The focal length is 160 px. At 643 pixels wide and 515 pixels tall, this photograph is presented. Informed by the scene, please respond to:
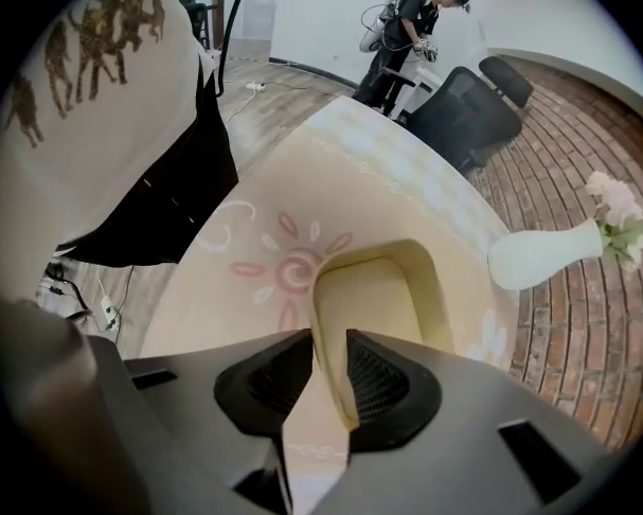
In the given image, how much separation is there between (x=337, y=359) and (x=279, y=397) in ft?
0.259

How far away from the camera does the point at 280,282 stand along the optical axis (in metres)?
0.140

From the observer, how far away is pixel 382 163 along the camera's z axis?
204mm

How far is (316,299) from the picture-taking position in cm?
14.4

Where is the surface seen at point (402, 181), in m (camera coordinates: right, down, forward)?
(0.118, -0.111, 0.204)

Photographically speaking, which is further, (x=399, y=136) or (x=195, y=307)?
(x=399, y=136)

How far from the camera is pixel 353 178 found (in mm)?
184

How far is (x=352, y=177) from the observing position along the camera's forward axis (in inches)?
7.24

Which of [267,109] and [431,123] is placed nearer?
[431,123]

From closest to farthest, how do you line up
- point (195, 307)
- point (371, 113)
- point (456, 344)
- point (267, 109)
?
point (195, 307) < point (456, 344) < point (371, 113) < point (267, 109)

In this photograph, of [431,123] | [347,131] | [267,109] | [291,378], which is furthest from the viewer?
[267,109]

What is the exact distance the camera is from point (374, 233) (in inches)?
6.82

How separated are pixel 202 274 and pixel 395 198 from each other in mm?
235

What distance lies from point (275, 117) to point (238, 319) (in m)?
1.617

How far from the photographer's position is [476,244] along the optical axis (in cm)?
21.7

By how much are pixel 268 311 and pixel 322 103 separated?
79.23 inches

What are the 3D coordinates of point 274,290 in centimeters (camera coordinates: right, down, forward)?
(-4.1, 2.9, 13.7)

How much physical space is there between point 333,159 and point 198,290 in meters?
0.207

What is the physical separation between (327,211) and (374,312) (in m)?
0.113

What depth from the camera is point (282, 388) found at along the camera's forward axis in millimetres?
77

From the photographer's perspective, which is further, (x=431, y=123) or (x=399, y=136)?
(x=431, y=123)

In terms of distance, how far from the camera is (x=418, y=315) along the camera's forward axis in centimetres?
14.3

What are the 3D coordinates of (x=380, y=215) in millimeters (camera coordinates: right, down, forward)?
(71, -50, 181)
